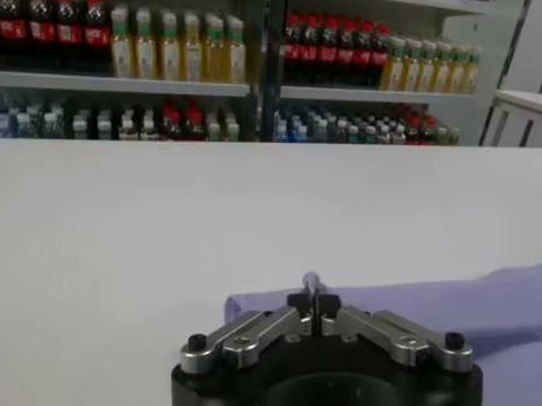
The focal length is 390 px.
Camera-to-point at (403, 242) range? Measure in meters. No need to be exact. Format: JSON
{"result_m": 0.4}
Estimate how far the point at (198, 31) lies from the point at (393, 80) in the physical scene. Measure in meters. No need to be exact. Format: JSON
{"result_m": 0.8}
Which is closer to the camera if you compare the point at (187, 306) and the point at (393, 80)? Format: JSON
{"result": "point at (187, 306)"}
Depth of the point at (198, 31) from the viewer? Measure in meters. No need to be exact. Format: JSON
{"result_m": 1.3}
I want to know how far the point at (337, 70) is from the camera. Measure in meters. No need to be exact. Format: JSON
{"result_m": 1.4}
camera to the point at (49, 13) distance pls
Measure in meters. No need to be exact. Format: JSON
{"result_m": 1.1}
